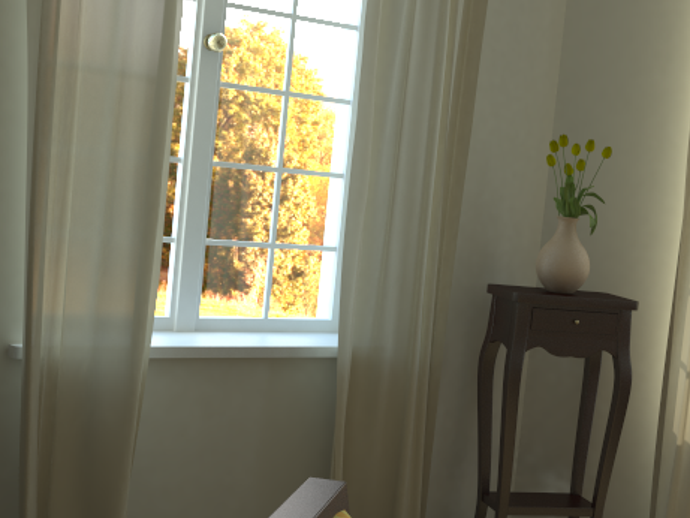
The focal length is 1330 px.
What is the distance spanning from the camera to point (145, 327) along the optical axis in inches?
166

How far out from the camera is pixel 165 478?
4.63 metres

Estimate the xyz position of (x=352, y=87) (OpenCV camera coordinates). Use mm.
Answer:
(32, -672, 5234)

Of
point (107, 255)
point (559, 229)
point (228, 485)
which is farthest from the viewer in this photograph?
point (559, 229)

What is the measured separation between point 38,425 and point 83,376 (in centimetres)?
20

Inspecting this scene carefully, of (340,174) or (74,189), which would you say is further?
(340,174)

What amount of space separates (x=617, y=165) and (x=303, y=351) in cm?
156

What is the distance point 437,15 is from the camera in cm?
481

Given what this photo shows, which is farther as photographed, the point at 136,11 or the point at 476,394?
the point at 476,394

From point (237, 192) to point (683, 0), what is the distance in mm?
1962

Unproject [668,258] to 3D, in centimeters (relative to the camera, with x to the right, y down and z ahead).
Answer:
(133, 0, 535)

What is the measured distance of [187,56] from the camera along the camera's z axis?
4.84 m

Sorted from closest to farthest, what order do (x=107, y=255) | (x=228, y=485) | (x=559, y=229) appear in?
1. (x=107, y=255)
2. (x=228, y=485)
3. (x=559, y=229)

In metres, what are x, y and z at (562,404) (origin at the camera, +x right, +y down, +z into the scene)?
(0.90, 0.61, 5.47)

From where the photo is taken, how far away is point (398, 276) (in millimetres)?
4867

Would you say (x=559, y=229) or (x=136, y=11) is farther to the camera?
(x=559, y=229)

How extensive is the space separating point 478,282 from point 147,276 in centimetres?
159

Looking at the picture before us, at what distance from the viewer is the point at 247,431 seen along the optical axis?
15.7 feet

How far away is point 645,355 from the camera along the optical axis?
17.7ft

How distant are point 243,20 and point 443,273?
1193mm

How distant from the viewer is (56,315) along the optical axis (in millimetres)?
4220

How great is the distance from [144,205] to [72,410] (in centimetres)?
68

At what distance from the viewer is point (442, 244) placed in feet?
16.5
